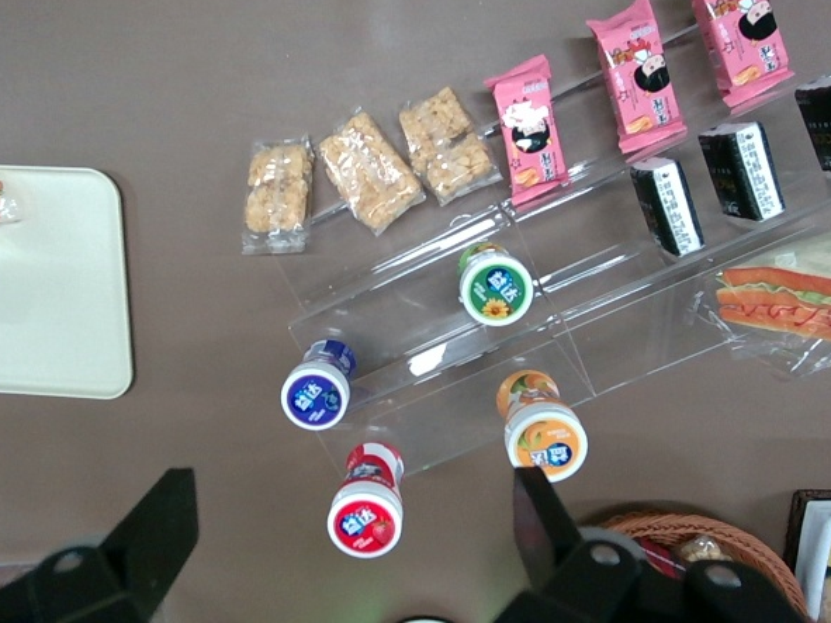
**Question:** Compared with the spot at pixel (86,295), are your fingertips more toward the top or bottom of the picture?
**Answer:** Bottom

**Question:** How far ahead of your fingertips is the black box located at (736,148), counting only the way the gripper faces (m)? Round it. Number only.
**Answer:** 0.27

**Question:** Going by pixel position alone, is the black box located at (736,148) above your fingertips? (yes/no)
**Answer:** Yes

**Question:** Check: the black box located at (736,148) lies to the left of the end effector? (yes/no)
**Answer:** No

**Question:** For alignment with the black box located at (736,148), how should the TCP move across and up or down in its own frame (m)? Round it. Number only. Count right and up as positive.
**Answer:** 0.27, 0.12

